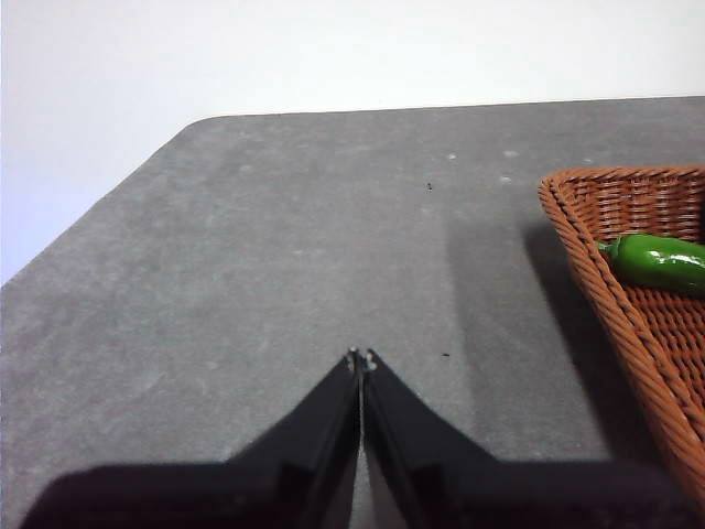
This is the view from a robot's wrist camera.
> Work out how far the surface at (x=449, y=66) is from the camera's viewpoint.
Approximately 0.699 m
> Of the surface at (x=680, y=211) and the surface at (x=674, y=445), which lies nearer to the camera?
The surface at (x=674, y=445)
> In this picture, how far from the camera is the surface at (x=328, y=263)?
Approximately 0.390 m
> Range to the surface at (x=96, y=321)?
Approximately 0.344 m
> Based on this photo, what's the distance between the surface at (x=674, y=445) and the surface at (x=476, y=478)?
Approximately 0.157 m
> what depth is the surface at (x=397, y=349) at
Approximately 0.304 m
